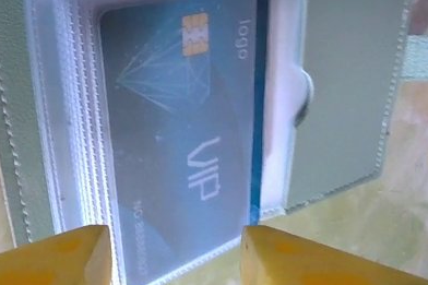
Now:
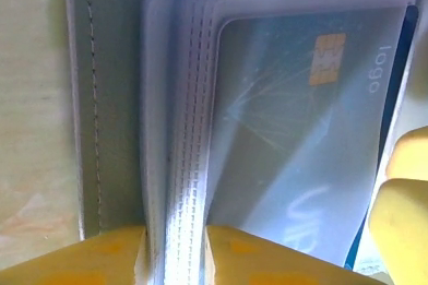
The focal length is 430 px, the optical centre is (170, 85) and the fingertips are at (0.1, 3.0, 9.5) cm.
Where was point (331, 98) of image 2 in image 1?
[206, 65]
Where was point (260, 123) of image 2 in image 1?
[148, 90]
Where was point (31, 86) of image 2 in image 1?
out of view
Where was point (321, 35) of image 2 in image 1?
[186, 16]
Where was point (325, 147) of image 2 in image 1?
[210, 106]
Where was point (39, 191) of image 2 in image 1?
out of view
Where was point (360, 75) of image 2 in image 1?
[228, 45]
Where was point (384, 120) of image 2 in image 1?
[257, 80]
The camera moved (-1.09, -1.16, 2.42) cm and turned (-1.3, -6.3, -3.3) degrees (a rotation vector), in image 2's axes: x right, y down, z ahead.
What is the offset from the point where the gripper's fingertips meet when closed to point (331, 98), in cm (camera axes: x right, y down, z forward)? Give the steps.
Match in image 1: (206, 65)
Lens distortion: small
Corrected for the turn = (206, 65) rotated by (1.3, 6.3, 3.3) degrees = (256, 58)
Disparity in x = 256 - 331 = -75 px
Pixels from centre = 256 - 170 = 86 px
Depth = (focal length * move right - pixels from centre * move ahead) / disparity = (430 * (-1.09) - 86 * 2.42) / (-75) = (-468.7 - 208.12) / (-75) = -676.82 / (-75) = 9.0 cm
Right of the camera = (x - centre x) * depth / focal length = (331 - 170) * 9.0 / 430 = 3.4 cm
Down from the camera = (y - centre y) * depth / focal length = (98 - 85) * 9.0 / 430 = 0.3 cm
From the fingertips = (right, down, depth) - fingertips = (3.4, 0.3, 9.0) - (0.1, 3.0, 9.5) = (3.3, -2.7, -0.5) cm
Between the fingers? no
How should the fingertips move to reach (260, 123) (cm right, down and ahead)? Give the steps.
Match in image 1: (148, 90)
Lens distortion: small
Corrected for the turn = (148, 90) rotated by (1.3, 6.3, 3.3) degrees = (195, 80)
Disparity in x = 195 - 260 = -65 px
Pixels from centre = 195 - 170 = 25 px
Depth = (focal length * move right - pixels from centre * move ahead) / disparity = (430 * (-1.09) - 25 * 2.42) / (-65) = (-468.7 - 60.5) / (-65) = -529.2 / (-65) = 8.1 cm
Right of the camera = (x - centre x) * depth / focal length = (260 - 170) * 8.1 / 430 = 1.7 cm
Down from the camera = (y - centre y) * depth / focal length = (123 - 85) * 8.1 / 430 = 0.7 cm
From the fingertips = (right, down, depth) - fingertips = (1.7, 0.7, 8.1) - (0.1, 3.0, 9.5) = (1.6, -2.3, -1.4) cm
Between the fingers? no
